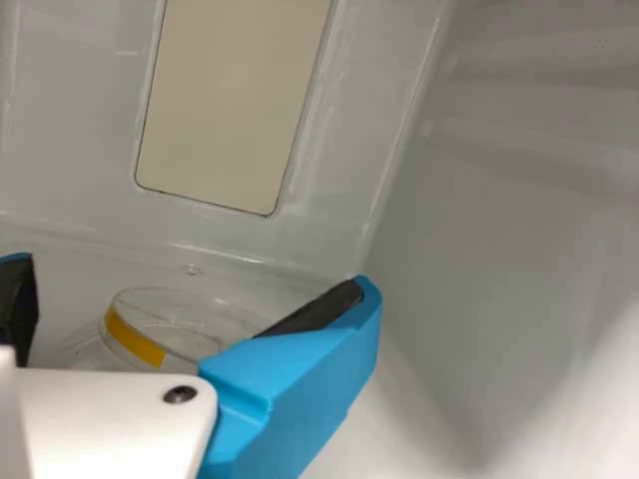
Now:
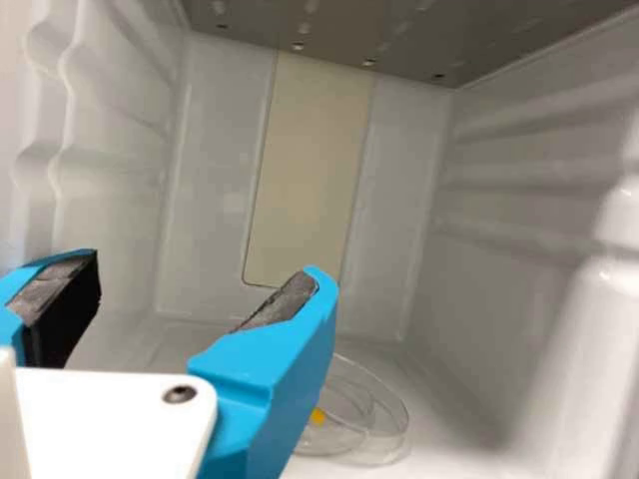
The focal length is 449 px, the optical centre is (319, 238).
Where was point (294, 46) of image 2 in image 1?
out of view
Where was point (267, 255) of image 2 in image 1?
[173, 147]
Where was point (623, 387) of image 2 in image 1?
out of view
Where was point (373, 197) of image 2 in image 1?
[342, 75]
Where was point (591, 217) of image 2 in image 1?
out of view
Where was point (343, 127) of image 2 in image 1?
out of view
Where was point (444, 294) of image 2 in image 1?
[425, 229]
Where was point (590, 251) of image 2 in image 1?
out of view
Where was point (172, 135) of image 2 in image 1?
out of view
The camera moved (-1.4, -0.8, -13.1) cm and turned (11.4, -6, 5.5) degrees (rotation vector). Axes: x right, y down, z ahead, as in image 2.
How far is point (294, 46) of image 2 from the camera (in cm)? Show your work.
Match in image 1: out of view, so can't triangulate
Depth ≈ 39.8 cm
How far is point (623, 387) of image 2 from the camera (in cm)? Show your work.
Match in image 1: out of view, so can't triangulate
Depth ≈ 21.4 cm
